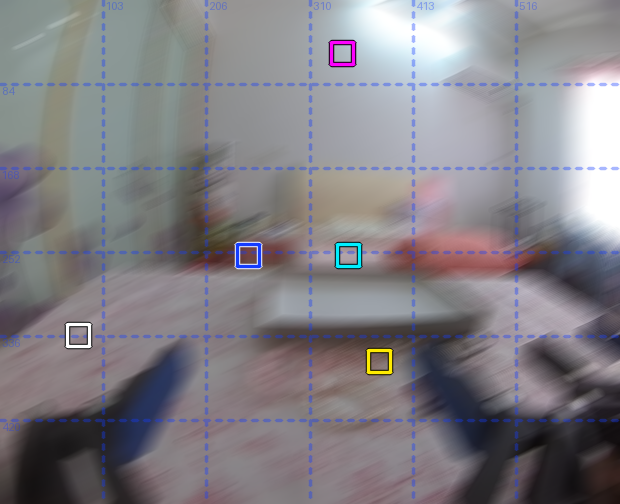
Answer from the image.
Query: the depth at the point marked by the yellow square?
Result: Roughly 0.31 metres.
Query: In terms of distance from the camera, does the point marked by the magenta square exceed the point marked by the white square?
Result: Yep
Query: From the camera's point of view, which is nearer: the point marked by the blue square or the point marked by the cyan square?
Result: The point marked by the cyan square is nearer.
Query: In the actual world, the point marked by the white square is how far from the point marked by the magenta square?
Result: They're about 2.81 metres apart.
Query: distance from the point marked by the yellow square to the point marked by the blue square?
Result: It comes to 1.92 metres.
